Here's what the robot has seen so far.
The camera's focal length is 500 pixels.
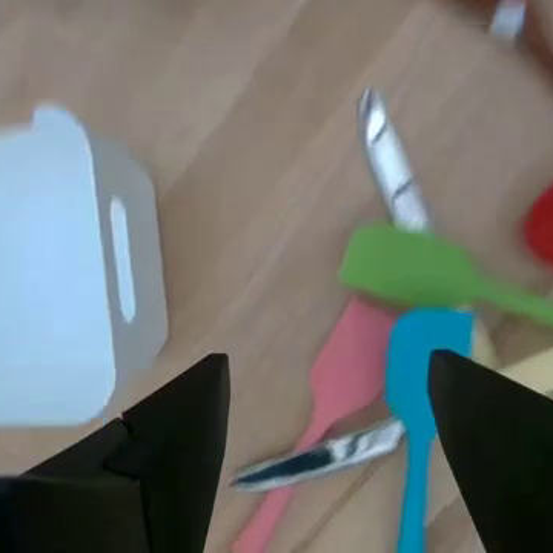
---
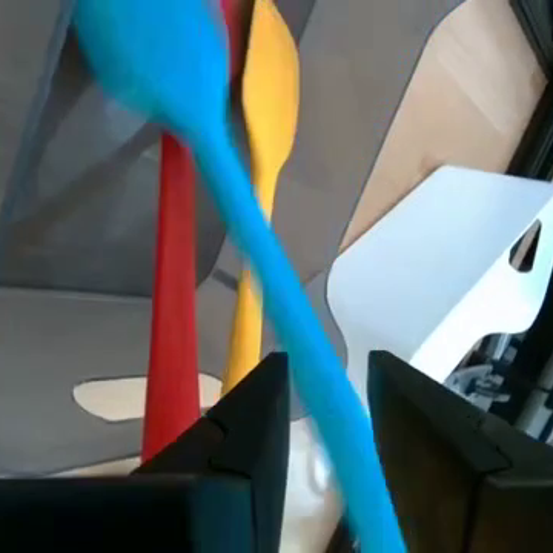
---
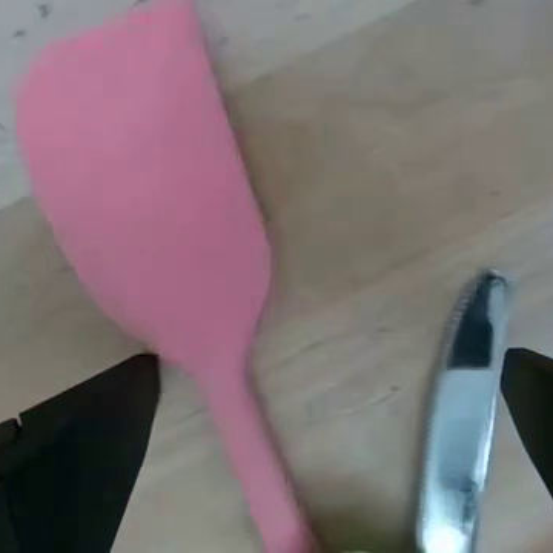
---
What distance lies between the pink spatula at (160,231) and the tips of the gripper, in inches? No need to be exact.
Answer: 2 inches
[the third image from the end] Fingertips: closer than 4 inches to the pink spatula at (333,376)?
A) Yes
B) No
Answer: B
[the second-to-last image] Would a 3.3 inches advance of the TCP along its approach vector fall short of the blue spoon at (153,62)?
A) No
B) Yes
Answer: A
